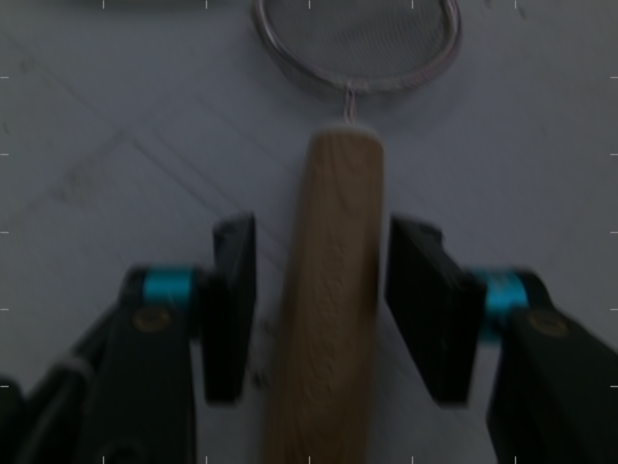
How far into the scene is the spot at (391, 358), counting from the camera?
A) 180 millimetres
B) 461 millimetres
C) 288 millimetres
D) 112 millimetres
D) 112 millimetres
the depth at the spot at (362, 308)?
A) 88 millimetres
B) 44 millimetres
A) 88 millimetres
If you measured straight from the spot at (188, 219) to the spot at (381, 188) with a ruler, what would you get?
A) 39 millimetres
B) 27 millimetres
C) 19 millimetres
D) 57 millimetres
D) 57 millimetres
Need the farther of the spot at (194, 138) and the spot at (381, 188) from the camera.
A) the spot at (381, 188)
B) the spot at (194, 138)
B) the spot at (194, 138)
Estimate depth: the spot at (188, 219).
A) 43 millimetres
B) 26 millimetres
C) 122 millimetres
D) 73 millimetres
C) 122 millimetres
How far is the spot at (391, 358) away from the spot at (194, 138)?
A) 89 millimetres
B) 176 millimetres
A) 89 millimetres
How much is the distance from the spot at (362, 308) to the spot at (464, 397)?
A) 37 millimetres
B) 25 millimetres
B) 25 millimetres
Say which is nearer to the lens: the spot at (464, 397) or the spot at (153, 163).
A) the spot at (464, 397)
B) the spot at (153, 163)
A) the spot at (464, 397)
